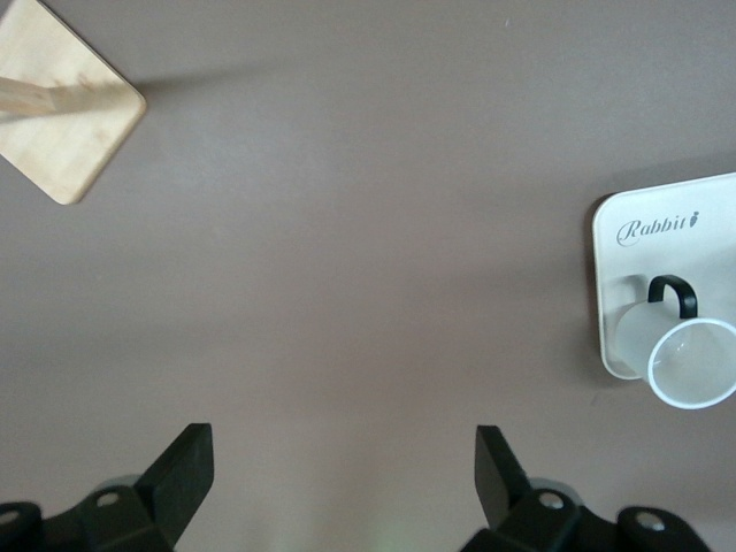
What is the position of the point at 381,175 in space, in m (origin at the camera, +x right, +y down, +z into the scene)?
(0.010, -0.117, 0.493)

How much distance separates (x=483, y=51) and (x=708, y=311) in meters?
0.39

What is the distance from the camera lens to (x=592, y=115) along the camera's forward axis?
0.47 meters

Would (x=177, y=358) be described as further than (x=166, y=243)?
Yes

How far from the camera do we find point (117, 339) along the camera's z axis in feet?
1.83

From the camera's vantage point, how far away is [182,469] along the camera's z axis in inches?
5.02

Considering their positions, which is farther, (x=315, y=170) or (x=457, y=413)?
(x=457, y=413)

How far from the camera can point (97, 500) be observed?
0.340 ft

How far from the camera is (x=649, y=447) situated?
0.56m

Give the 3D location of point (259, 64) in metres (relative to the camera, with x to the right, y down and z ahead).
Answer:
(-0.120, -0.230, 0.472)

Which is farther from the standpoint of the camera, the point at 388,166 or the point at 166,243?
the point at 166,243

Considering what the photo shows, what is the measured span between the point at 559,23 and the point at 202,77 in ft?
1.23

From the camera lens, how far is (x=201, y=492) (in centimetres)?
14.3

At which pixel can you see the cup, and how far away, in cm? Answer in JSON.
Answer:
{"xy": [690, 359], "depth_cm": 50.2}

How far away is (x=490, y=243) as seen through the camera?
1.655ft

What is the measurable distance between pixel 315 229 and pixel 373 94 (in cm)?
15.9

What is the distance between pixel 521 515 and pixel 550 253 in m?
0.45

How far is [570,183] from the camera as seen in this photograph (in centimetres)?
48.4
